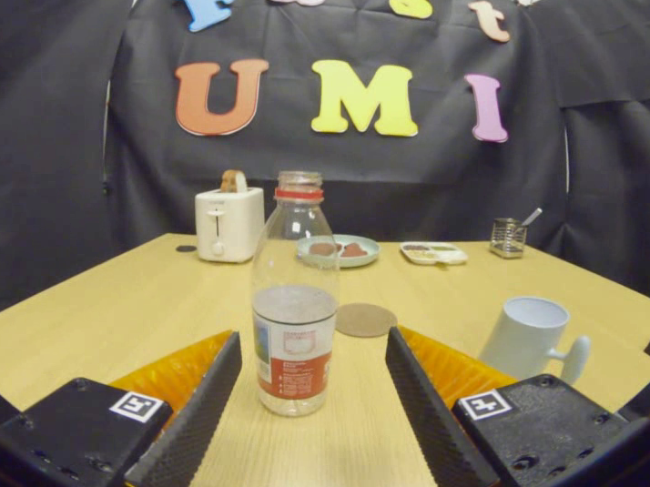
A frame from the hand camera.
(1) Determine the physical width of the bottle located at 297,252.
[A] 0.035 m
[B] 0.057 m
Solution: [B] 0.057 m
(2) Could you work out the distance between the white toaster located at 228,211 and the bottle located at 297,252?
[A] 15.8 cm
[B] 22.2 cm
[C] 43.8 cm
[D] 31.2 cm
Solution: [C] 43.8 cm
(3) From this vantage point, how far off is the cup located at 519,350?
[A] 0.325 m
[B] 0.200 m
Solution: [B] 0.200 m
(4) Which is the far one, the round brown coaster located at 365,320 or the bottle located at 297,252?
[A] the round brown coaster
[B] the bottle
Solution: [A] the round brown coaster
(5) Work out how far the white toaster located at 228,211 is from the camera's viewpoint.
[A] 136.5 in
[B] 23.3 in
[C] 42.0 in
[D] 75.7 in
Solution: [B] 23.3 in
